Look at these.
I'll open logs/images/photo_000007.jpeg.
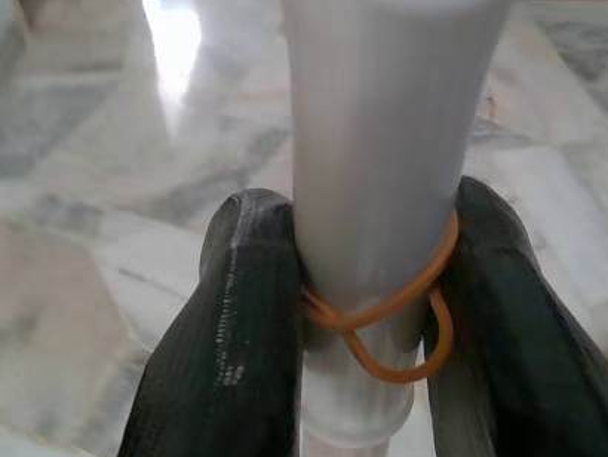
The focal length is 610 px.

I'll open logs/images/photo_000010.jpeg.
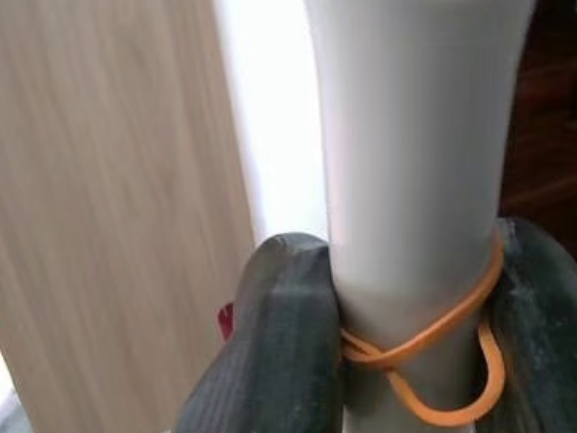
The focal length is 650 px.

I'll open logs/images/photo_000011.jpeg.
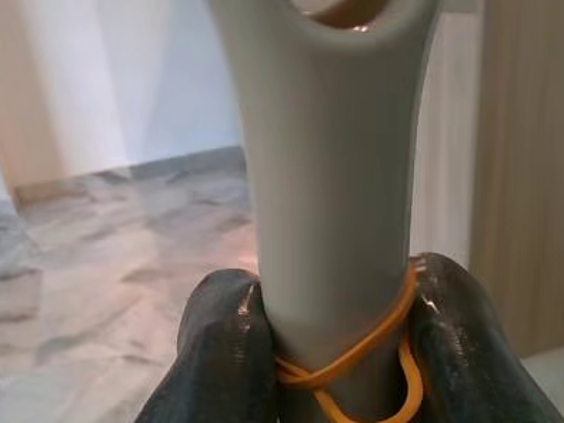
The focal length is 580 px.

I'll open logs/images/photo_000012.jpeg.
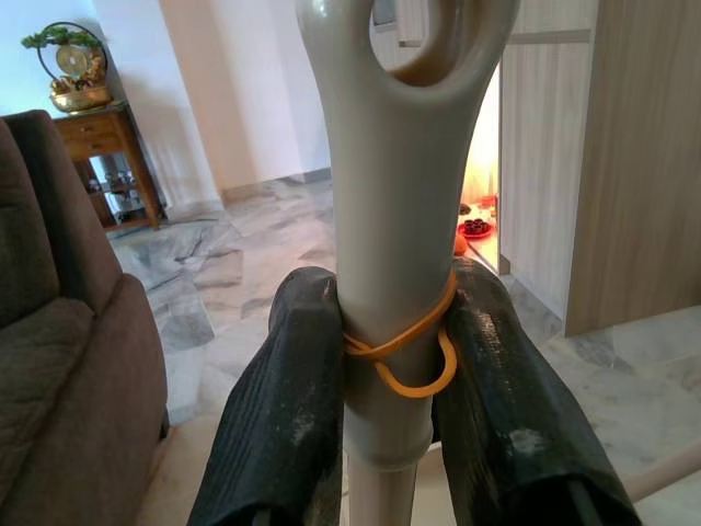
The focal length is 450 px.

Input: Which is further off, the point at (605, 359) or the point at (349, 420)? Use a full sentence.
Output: Of the point at (605, 359) and the point at (349, 420), the more distant from the viewpoint is the point at (605, 359).
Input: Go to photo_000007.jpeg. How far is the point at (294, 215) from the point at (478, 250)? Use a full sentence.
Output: The Euclidean distance from the point at (294, 215) to the point at (478, 250) measures 23 millimetres.
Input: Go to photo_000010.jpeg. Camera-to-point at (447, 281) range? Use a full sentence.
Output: The photo places the point at (447, 281) at a depth of 71 millimetres.
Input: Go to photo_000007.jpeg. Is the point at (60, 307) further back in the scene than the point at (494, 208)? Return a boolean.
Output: true
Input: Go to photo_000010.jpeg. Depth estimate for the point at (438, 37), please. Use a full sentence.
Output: The range from the camera to the point at (438, 37) is 60 millimetres.
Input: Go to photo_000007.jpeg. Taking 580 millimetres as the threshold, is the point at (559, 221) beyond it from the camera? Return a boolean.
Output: true
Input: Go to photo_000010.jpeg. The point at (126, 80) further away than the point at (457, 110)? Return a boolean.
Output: true
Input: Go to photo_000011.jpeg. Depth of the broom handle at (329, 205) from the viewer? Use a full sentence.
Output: The z-distance from the camera to the broom handle at (329, 205) is 67 millimetres.
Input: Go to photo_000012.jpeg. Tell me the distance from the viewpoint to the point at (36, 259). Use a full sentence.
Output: The photo places the point at (36, 259) at a depth of 814 millimetres.
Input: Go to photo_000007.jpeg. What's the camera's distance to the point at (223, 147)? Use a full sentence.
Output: The distance from the camera to the point at (223, 147) is 1135 millimetres.
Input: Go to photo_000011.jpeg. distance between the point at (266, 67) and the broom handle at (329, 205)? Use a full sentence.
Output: A straight line from the point at (266, 67) to the broom handle at (329, 205) would be 17 millimetres long.
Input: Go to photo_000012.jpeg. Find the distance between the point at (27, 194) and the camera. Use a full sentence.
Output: In camera coordinates, the point at (27, 194) has a depth of 811 millimetres.
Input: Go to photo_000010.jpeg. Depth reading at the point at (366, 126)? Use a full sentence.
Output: Along the camera's viewing axis, the point at (366, 126) is 65 millimetres out.
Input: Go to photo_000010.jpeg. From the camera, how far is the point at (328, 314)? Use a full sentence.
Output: The estimated depth of the point at (328, 314) from the camera is 70 millimetres.
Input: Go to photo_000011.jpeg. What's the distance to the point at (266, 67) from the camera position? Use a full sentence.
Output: The camera is separated from the point at (266, 67) by 63 millimetres.
